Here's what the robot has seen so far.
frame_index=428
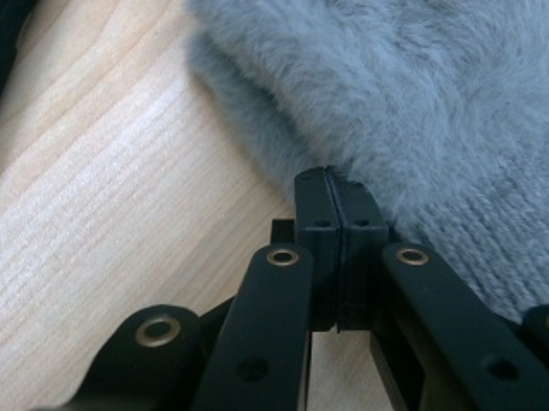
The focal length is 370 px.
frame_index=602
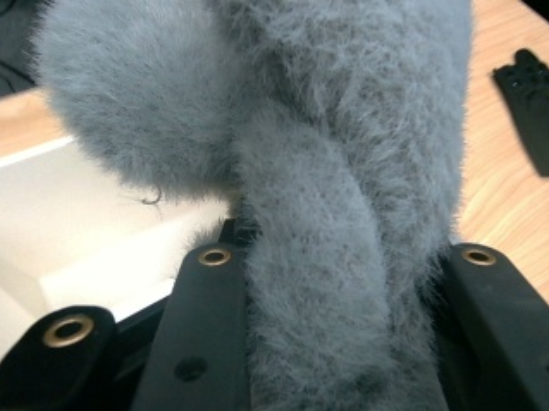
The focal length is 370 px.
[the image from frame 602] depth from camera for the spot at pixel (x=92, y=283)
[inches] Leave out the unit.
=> 12.9
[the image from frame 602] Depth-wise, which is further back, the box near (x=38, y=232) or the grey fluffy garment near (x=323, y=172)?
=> box
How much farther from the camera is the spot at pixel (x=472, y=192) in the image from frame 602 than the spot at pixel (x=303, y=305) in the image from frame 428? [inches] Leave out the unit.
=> 13.7
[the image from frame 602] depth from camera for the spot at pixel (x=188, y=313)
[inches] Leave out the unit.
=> 2.4
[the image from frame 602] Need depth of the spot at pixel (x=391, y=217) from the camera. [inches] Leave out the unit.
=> 2.9
